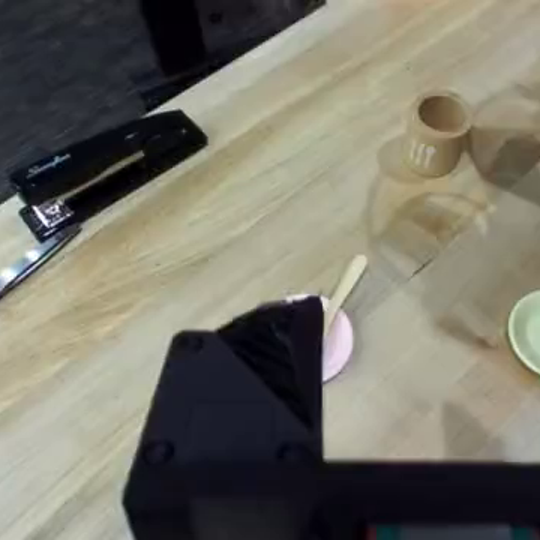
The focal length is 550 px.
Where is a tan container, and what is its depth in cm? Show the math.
Location: (440, 114)
Endpoints: (425, 176), (447, 92)
Span in pixels = √((447 − 425)² + (176 − 92)²) = 87 px
Actual span ≈ 7.9 cm
Distance from the camera = focal length × actual span ÷ span in pixels = 550 × 7.9 ÷ 87 = 49.9 cm
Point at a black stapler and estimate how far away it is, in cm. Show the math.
Location: (80, 179)
Endpoints: (24, 207), (197, 127)
Span in pixels = √((197 − 24)² + (207 − 127)²) = 191 px
Actual span ≈ 17.1 cm
Distance from the camera = focal length × actual span ÷ span in pixels = 550 × 17.1 ÷ 191 = 49.2 cm
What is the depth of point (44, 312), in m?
0.467
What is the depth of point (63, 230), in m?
0.495
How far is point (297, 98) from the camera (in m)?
0.582
